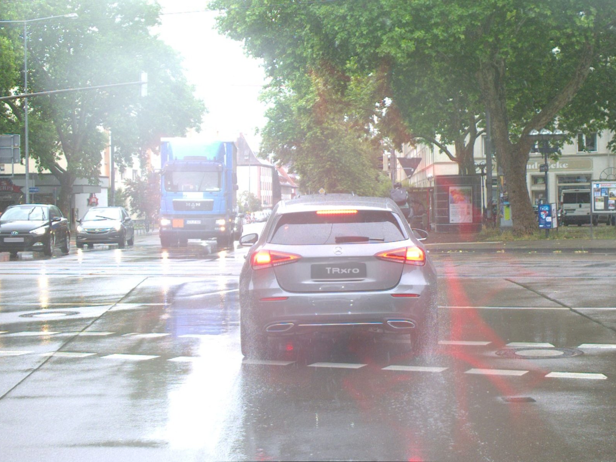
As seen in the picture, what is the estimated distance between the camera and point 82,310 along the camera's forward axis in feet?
57.9

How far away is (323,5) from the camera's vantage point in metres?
48.4

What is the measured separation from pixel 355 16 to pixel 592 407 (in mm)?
35956

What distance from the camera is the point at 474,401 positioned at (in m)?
10.9

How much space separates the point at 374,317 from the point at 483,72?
143 ft

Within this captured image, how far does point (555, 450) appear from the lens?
7.67 meters

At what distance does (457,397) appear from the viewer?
10826 mm

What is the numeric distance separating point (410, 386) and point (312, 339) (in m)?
0.92

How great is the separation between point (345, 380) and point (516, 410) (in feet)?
7.49

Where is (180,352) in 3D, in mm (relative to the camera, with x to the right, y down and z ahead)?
(-1053, 999, 10929)

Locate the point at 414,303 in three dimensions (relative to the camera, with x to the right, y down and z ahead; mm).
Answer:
(891, 611, 11092)

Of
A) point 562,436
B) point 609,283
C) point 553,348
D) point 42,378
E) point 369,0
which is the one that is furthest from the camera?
point 369,0

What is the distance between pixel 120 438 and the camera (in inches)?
324

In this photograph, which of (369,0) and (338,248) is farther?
(369,0)

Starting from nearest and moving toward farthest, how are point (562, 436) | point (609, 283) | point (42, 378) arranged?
point (562, 436) → point (42, 378) → point (609, 283)

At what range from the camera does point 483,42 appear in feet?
163

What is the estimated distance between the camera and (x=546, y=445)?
25.5 feet

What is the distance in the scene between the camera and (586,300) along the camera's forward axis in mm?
17460

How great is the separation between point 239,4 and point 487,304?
36236mm

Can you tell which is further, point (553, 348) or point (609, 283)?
point (609, 283)

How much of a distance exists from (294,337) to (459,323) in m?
1.39

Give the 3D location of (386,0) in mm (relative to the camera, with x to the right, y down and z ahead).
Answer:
(2542, -7428, 42728)

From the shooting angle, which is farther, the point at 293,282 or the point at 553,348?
the point at 553,348
